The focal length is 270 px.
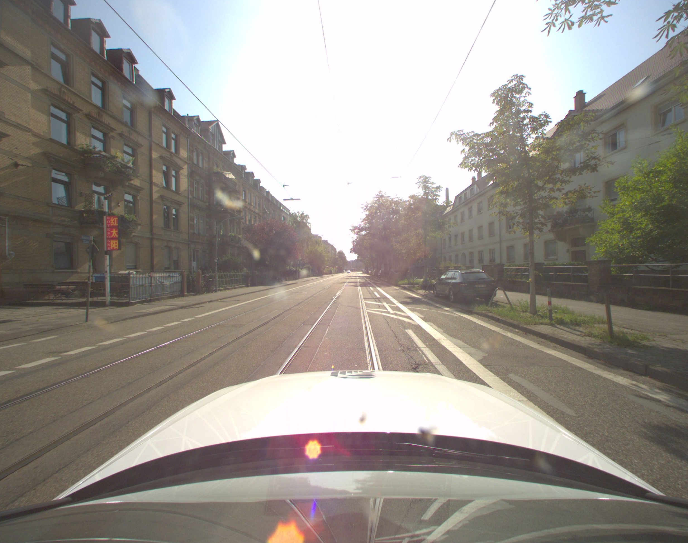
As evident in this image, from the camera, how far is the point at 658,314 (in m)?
7.43

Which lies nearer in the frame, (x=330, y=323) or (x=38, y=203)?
(x=330, y=323)

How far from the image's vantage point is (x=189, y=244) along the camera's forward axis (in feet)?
90.9

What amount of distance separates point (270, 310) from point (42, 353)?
20.8 ft

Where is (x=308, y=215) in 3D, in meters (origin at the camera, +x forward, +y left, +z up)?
(55.93, 7.35, 11.51)

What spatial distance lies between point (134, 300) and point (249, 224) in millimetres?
31982

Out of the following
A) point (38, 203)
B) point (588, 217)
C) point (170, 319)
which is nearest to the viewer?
point (170, 319)

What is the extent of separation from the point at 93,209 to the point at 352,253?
212 ft

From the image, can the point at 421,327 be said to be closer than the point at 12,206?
Yes

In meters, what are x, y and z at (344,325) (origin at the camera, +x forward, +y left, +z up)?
(7.62, -0.01, -1.48)

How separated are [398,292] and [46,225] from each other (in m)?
20.6

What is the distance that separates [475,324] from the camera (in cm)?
757

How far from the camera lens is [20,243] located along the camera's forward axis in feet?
45.2

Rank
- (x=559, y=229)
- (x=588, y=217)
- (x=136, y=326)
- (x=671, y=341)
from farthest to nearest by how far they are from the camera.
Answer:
(x=559, y=229) → (x=588, y=217) → (x=136, y=326) → (x=671, y=341)

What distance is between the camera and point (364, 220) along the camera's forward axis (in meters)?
46.2

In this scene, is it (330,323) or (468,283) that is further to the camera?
(468,283)

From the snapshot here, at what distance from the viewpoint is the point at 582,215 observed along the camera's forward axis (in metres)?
17.9

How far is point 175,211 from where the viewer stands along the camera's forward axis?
25901 millimetres

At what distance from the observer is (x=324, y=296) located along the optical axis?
54.8ft

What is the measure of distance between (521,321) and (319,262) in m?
71.8

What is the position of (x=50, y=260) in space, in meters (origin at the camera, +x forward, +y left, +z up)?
(15.22, 16.15, 0.59)

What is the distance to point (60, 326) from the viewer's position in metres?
8.54

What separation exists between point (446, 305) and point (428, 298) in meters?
2.93
